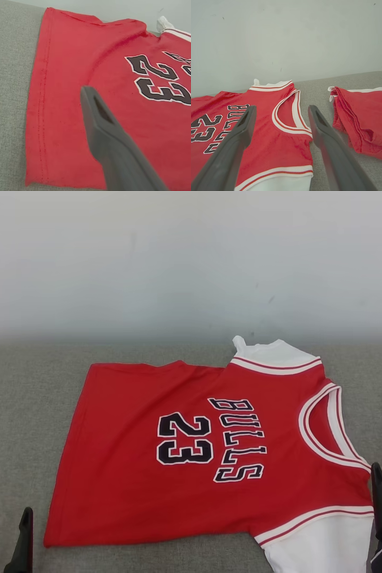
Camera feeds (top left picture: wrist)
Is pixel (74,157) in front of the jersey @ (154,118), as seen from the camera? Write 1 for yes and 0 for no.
1
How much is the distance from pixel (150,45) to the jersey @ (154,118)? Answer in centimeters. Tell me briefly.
It's about 16.7 centimeters.
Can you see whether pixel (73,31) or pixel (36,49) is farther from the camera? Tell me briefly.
Pixel (73,31) is farther.
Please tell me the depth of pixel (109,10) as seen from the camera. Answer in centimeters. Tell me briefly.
Around 62.7 centimeters.
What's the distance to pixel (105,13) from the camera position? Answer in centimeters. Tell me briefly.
The camera is 63.1 centimeters from pixel (105,13).
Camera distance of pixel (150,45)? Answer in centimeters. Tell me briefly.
Roughly 40.8 centimeters from the viewpoint.
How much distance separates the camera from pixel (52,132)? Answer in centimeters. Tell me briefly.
It's roughly 21.5 centimeters from the lens.
